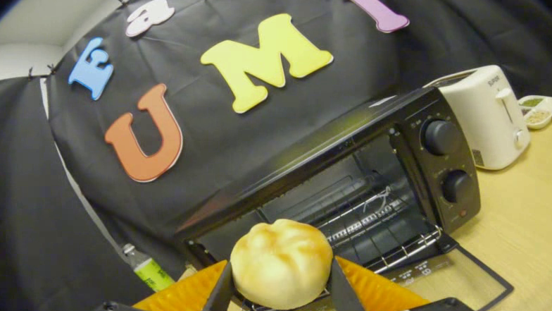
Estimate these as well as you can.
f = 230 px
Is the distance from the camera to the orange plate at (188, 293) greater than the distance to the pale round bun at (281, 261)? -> no
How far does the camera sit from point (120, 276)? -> 53.9 cm
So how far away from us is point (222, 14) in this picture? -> 65.0 cm
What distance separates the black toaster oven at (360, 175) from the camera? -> 37.7 cm
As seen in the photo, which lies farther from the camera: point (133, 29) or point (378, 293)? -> point (133, 29)
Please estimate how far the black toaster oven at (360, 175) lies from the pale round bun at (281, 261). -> 30.0 cm
